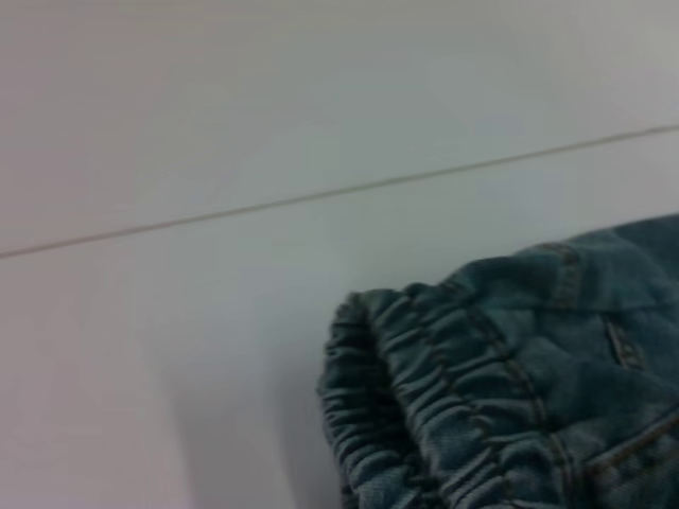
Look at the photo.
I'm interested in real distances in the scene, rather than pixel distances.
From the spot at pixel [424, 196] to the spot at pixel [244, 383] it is 0.158 m.
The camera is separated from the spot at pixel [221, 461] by 0.249 m.
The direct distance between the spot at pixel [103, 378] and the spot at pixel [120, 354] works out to 0.013 m.
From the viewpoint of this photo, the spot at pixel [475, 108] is 0.437 m away.
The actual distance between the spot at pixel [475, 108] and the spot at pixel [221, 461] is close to 0.295 m.
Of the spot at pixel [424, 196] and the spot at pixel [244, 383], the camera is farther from the spot at pixel [424, 196].
